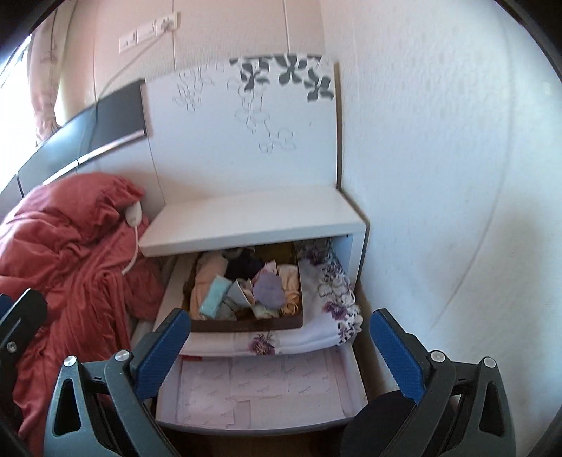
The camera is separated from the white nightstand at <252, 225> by 21 inches.
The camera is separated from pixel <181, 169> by 25 inches.
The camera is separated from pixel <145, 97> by 19 inches.
